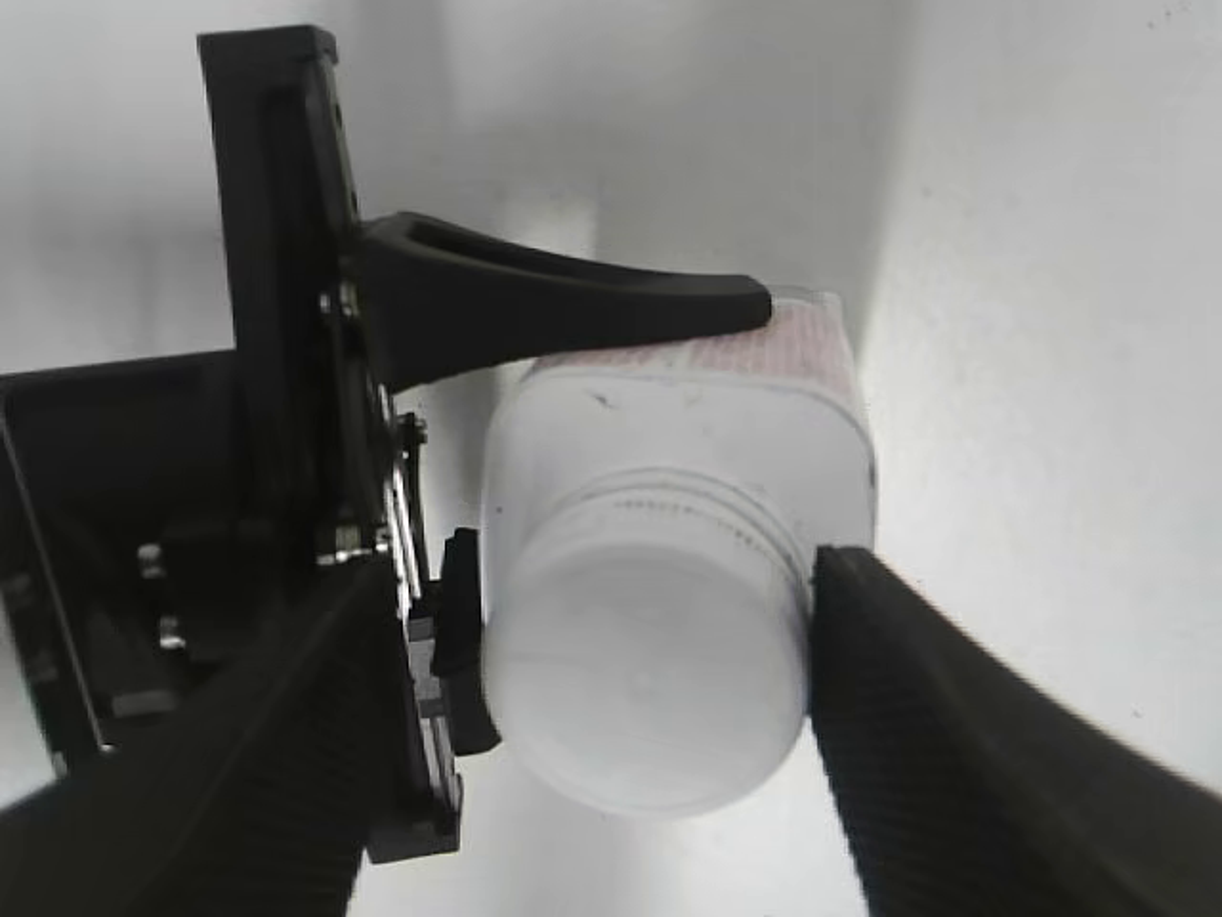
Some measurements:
### Guess the length of the bottle. Give it in millimeters. Roughly is fine. Write numbers in words.
Sixty-eight millimetres.

### Is the bottle's width bigger than 100 millimetres?
No.

### Camera-to-bottle range in millimeters? Roughly is fine. Write numbers in words.
One hundred seventeen millimetres.

